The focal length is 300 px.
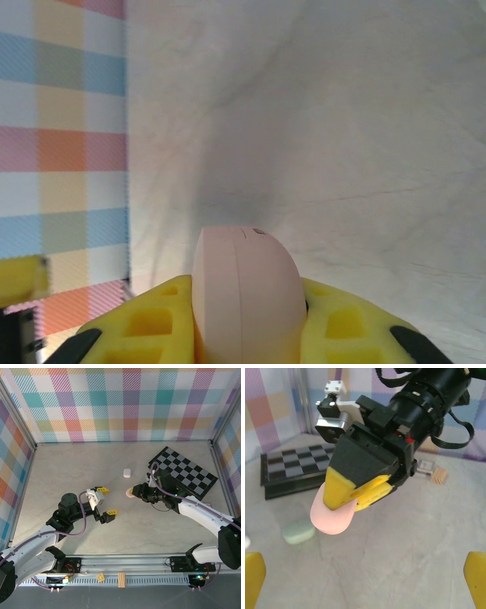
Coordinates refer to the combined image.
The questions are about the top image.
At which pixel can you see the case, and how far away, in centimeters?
(247, 292), 6.6 centimeters

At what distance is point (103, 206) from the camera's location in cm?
67.9

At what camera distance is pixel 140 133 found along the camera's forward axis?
1.896 ft

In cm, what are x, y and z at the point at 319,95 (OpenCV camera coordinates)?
(6.6, -7.2, 24.5)

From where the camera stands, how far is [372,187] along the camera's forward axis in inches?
8.34

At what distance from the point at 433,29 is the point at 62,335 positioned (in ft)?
2.641

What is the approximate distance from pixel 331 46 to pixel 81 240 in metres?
0.640

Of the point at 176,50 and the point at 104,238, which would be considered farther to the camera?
the point at 104,238

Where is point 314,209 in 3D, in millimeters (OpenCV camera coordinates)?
(64, 22, 254)

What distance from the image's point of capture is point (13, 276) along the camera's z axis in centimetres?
14.6

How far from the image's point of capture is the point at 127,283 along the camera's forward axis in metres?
0.695

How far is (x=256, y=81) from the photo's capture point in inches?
12.05

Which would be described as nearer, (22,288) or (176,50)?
(22,288)

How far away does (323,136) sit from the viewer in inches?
9.60

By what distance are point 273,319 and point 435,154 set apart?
0.545 feet

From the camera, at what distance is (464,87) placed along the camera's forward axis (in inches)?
6.57

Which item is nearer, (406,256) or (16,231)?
(406,256)

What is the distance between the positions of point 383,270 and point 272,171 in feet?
0.433
